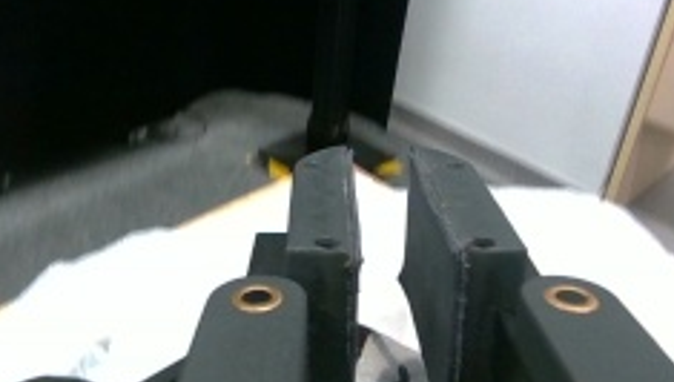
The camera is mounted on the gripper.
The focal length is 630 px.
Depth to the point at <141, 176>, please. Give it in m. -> It's about 1.72 m away.
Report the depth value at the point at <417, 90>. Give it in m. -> That's 1.96 m.
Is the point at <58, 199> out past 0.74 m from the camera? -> Yes.
